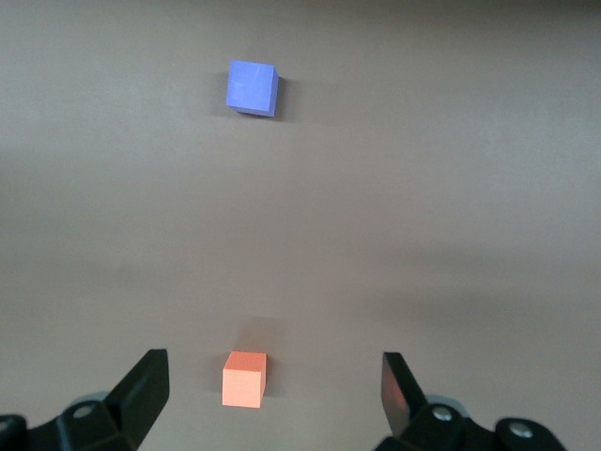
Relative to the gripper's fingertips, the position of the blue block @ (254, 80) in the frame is higher.
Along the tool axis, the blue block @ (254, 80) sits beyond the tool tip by 354 millimeters.
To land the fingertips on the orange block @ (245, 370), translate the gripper 76 millimeters left, 212 millimeters down and 385 millimeters forward.
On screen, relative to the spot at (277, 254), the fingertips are lower.
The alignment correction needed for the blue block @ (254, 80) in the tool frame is 52 millimeters left and 218 millimeters up.
